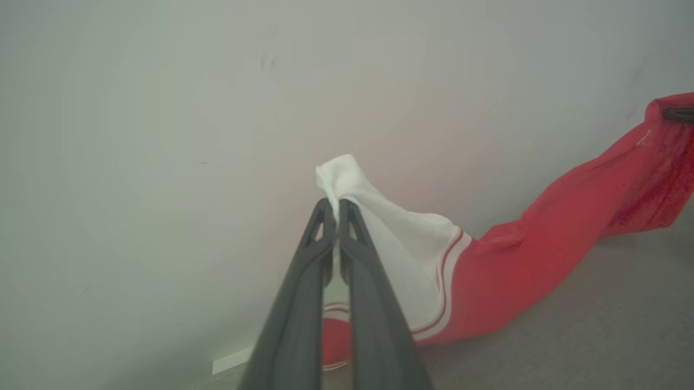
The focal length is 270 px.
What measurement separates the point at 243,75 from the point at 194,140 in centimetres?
9.7

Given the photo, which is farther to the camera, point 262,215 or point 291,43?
point 262,215

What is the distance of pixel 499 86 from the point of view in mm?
378

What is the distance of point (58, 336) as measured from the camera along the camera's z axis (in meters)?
0.387

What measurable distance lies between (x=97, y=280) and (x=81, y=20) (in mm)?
334

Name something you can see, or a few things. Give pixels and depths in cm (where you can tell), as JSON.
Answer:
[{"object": "pale wall", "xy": [162, 109], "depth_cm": 29.4}, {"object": "white sleeve", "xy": [402, 238]}, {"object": "garment", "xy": [542, 244]}]

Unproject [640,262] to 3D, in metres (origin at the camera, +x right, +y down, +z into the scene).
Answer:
(0.323, 0.086, 0.278)

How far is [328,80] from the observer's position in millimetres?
322

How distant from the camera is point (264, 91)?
1.022 feet

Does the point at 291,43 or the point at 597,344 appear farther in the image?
the point at 291,43

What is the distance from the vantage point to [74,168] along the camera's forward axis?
0.296 metres

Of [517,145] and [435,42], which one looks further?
[517,145]

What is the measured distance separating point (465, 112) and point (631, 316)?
0.939 feet

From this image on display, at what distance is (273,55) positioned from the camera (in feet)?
0.979

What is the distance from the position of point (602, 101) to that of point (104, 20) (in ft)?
2.282

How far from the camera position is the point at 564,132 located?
0.440m

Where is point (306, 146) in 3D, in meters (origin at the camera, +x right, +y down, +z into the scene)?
(-0.054, -0.051, 0.349)

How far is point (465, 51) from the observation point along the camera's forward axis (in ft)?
1.136
